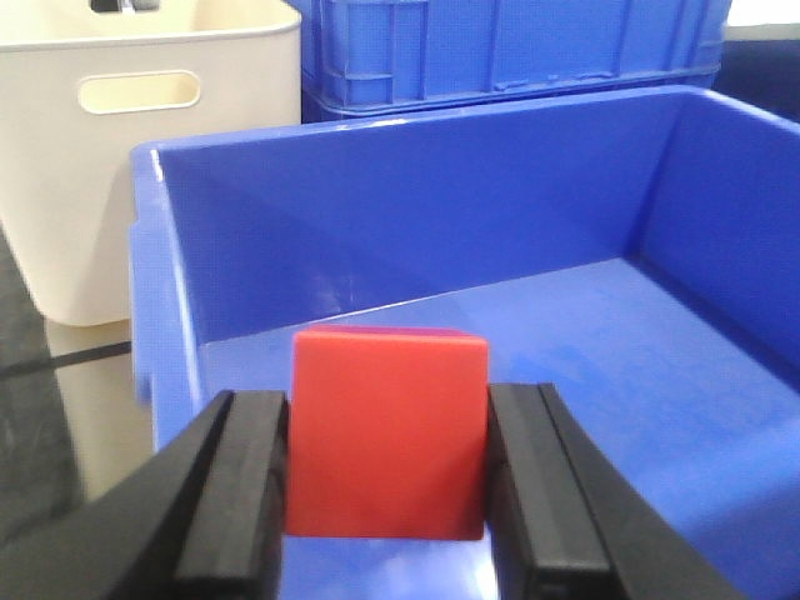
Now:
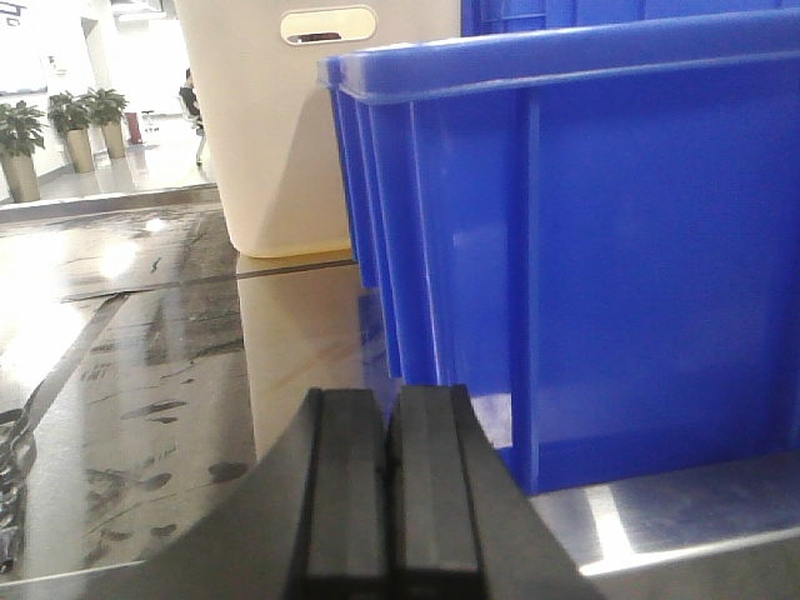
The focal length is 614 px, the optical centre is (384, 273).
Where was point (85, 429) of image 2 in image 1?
out of view
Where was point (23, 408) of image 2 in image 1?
out of view
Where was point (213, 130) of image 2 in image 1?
[4, 202]
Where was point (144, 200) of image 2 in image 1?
out of view
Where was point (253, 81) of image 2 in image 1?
[47, 154]
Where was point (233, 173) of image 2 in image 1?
[33, 246]
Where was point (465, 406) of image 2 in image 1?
on the gripper
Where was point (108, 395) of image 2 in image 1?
out of view
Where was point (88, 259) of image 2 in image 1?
out of view
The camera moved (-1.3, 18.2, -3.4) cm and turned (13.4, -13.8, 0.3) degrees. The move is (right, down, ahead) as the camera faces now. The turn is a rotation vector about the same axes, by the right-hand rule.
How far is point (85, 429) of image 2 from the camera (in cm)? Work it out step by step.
In image 1: out of view, so can't triangulate
Depth ≈ 31.7 cm
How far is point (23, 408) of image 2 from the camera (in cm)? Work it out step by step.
In image 1: out of view, so can't triangulate
Depth ≈ 34.3 cm
